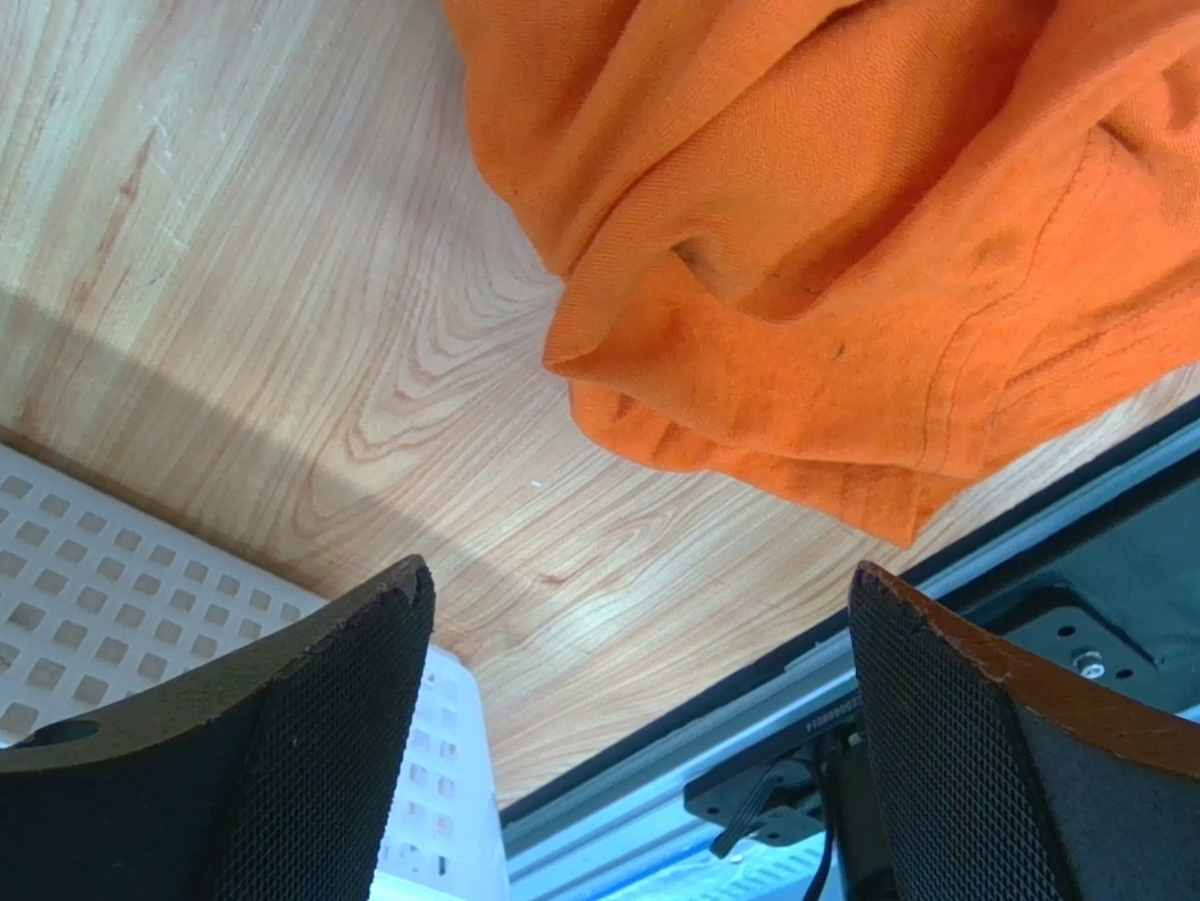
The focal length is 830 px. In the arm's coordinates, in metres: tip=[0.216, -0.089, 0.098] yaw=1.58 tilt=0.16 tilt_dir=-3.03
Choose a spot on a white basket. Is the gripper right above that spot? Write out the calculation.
White basket: pixel (13, 599)
Spot straight below the gripper: (647, 347)
Error right in the image ≈ -0.158 m
Error up in the image ≈ -0.049 m
Image right, in the arm's axes = (cos(yaw), sin(yaw)) = (cos(1.58), sin(1.58)) = (-0.009, 1.000)
Image up, in the arm's axes = (-sin(yaw), cos(yaw)) = (-1.000, -0.009)
Move = error right × image right + error up × image up = -0.158 × (-0.009, 1.000) + (-0.049) × (-1.000, -0.009) = (0.050, -0.158) m
Target = tip + move = (0.216, -0.089) + (0.050, -0.158) = (0.266, -0.247) m
Distance to move = √(0.050² + (-0.158)²) = 0.166 m
Lined up (within 0.02 m)? 0.166 ≥ 0.02, so no
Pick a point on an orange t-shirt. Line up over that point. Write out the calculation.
Orange t-shirt: pixel (906, 215)
Spot straight below the gripper: (647, 347)
Error right in the image ≈ 0.056 m
Error up in the image ≈ 0.035 m
Image right, in the arm's axes = (cos(yaw), sin(yaw)) = (cos(1.58), sin(1.58)) = (-0.009, 1.000)
Image up, in the arm's axes = (-sin(yaw), cos(yaw)) = (-1.000, -0.009)
Move = error right × image right + error up × image up = 0.056 × (-0.009, 1.000) + 0.035 × (-1.000, -0.009) = (-0.036, 0.056) m
Target = tip + move = (0.216, -0.089) + (-0.036, 0.056) = (0.180, -0.033) m
Distance to move = √((-0.036)² + 0.056²) = 0.067 m
Lined up before moving (within 0.02 m)? 0.067 ≥ 0.02, so no
